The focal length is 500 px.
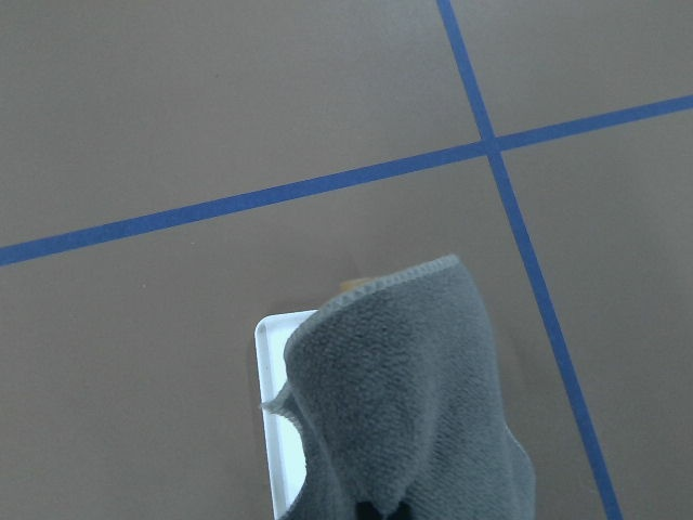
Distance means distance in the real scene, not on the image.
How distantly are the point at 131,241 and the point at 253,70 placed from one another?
0.130m

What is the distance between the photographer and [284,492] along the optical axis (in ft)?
0.907

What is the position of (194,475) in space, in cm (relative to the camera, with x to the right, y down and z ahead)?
(-8.3, 11.5, 27.3)

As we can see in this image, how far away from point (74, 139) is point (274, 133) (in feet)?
0.380

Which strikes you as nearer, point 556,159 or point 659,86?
point 556,159

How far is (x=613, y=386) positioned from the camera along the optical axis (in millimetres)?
325

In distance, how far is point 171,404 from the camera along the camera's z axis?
0.908 ft

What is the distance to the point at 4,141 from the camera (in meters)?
0.285

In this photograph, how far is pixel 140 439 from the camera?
0.271 m

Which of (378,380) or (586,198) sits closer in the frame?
(378,380)

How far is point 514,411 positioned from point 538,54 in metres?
0.247

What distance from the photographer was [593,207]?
34.5cm

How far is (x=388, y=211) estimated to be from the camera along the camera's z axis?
0.319 m

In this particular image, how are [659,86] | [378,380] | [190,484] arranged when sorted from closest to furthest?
[378,380], [190,484], [659,86]

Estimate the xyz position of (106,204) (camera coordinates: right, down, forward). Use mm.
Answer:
(-138, -34, 289)

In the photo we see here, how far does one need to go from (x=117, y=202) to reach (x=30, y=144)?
0.059 m

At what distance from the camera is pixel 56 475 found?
0.261 meters

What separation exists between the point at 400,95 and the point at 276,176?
0.100 metres

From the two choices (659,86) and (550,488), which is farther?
(659,86)

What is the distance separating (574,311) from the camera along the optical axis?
0.329 metres

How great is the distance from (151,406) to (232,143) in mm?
160

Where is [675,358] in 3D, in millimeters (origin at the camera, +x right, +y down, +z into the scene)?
(220, 64, 336)

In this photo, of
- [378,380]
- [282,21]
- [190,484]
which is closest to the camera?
[378,380]
